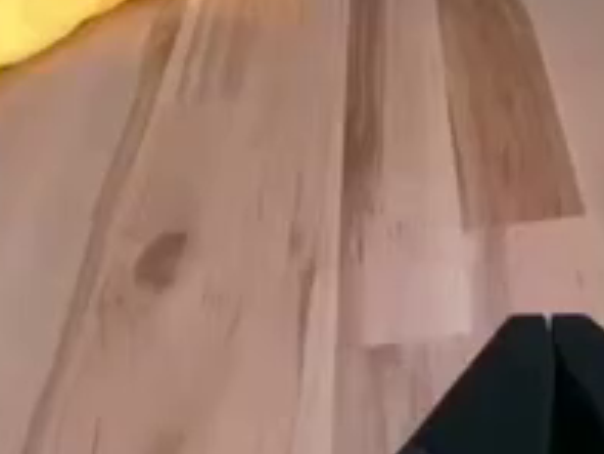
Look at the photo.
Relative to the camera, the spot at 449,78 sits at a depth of 43 cm.
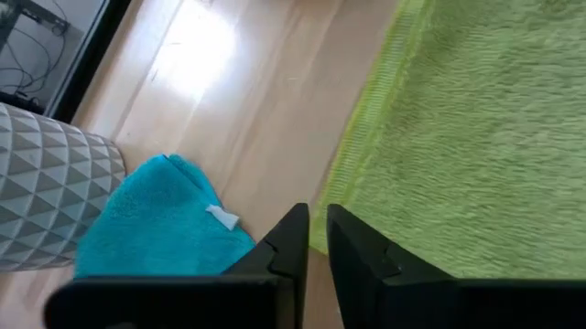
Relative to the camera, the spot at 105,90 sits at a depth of 33 cm.
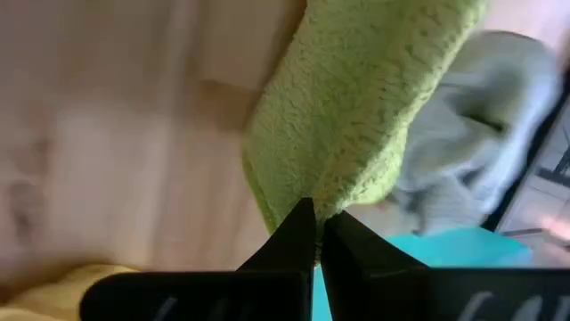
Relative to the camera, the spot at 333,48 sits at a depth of 11 cm.
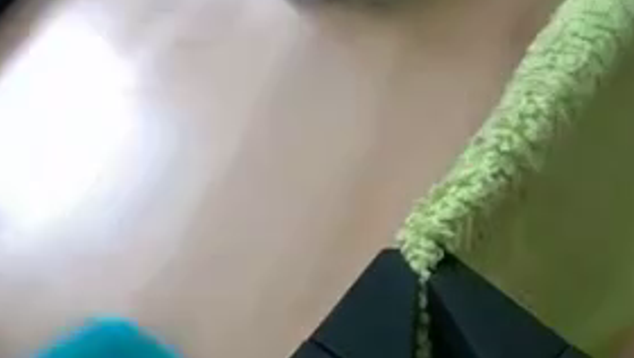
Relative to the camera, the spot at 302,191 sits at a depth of 29 cm.
